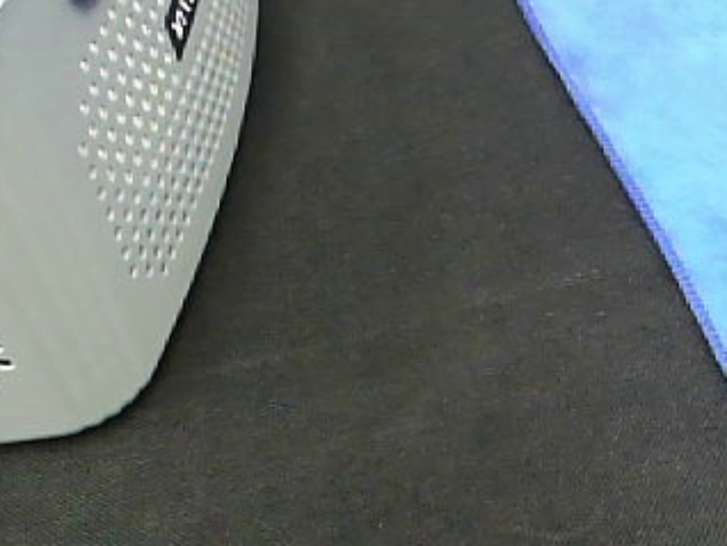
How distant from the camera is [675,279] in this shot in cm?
47.4

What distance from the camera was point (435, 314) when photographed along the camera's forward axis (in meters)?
0.48

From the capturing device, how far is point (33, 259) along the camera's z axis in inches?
15.39

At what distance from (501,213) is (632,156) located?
0.07 m

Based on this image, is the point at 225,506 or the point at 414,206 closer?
the point at 225,506

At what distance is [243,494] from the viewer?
0.43m

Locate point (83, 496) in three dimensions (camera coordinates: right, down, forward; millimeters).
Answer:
(-107, 86, 437)

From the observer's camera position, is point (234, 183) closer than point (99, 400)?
No

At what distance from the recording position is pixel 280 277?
50.5 centimetres

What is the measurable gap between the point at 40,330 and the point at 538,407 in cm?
18.8

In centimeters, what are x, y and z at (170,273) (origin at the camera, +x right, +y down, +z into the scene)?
(-8.1, 0.0, 47.9)

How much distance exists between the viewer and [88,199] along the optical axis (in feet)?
1.34

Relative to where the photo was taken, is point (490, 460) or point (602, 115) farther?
point (602, 115)

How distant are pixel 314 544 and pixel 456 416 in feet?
0.25

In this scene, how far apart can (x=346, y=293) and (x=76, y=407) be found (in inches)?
4.85

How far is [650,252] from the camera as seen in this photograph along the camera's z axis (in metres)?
0.49

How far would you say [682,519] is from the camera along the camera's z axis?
39.5 centimetres

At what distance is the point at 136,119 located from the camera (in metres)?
0.44

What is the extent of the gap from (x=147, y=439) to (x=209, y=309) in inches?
2.76

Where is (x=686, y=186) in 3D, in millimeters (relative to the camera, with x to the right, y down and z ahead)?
(148, -40, 511)

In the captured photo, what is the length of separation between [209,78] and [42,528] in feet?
0.69
